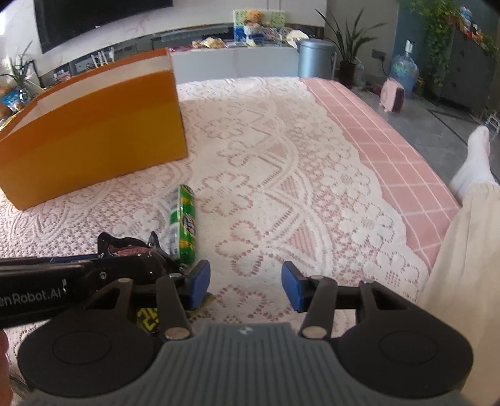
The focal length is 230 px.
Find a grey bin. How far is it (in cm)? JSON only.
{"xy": [318, 54], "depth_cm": 121.9}
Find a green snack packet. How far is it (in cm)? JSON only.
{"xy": [183, 229], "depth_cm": 18.7}
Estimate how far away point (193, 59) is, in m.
1.351
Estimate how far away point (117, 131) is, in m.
0.223
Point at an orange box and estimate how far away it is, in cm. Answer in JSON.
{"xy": [112, 121], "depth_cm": 21.3}
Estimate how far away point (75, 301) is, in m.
0.075
